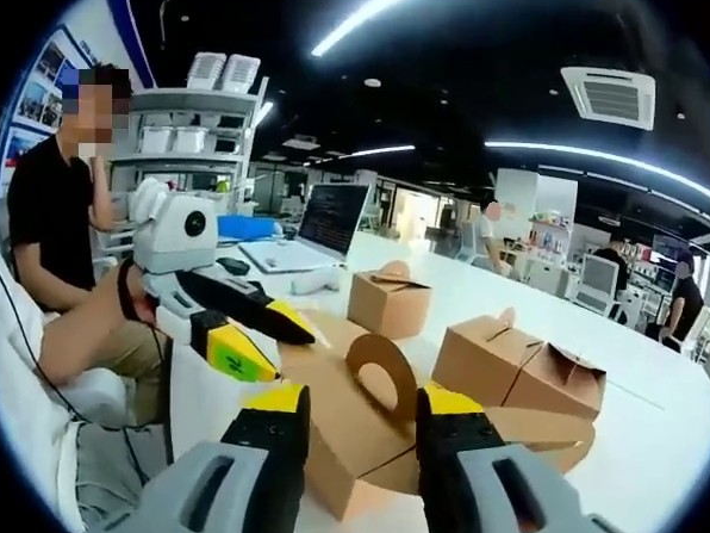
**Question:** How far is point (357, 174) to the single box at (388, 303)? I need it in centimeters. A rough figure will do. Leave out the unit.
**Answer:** 553

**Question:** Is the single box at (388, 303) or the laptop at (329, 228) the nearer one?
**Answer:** single box

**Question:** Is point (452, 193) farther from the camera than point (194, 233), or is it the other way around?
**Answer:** point (452, 193)

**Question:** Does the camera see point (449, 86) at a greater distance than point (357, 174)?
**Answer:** No

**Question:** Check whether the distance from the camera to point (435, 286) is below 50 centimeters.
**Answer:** No

